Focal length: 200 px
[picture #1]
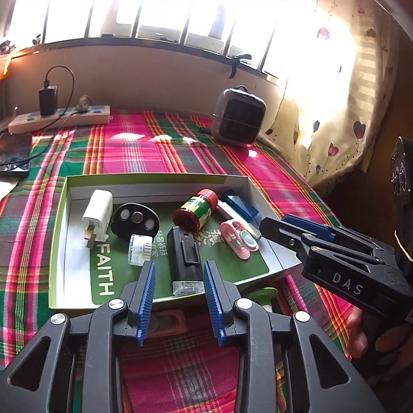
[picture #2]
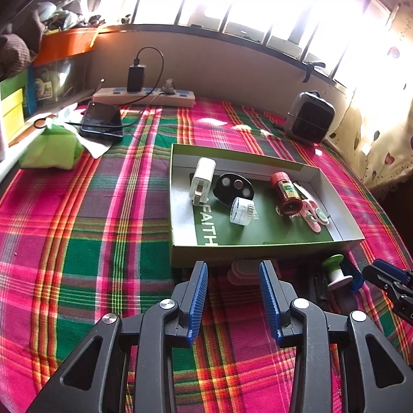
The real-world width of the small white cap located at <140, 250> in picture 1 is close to 19 millimetres.
